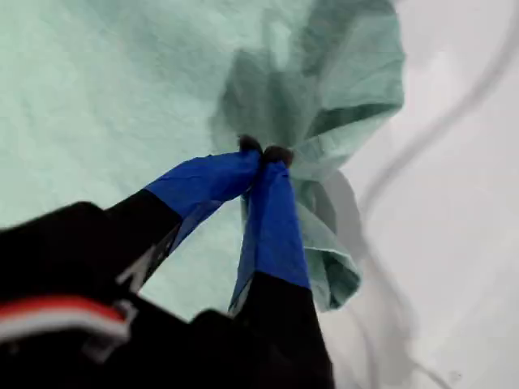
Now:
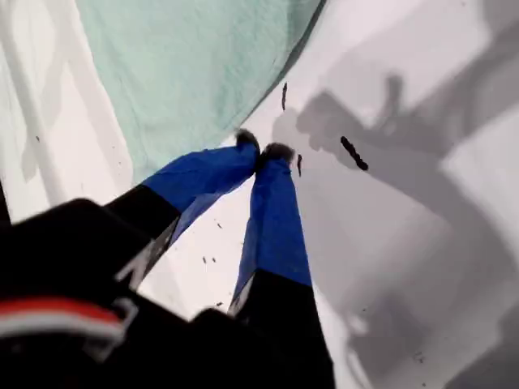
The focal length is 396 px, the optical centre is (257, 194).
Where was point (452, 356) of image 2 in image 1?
out of view
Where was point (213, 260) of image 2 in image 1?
out of view
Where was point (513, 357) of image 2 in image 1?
out of view
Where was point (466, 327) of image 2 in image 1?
out of view
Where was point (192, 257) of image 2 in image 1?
out of view
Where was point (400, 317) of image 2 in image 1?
out of view
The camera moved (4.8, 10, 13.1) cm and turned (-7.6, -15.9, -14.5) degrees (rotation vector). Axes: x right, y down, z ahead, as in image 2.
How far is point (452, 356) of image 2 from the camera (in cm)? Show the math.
Match in image 1: out of view, so can't triangulate
Depth by eye ≈ 14.1 cm
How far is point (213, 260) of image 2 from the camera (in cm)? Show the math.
Match in image 1: out of view, so can't triangulate
Depth by eye ≈ 22.7 cm
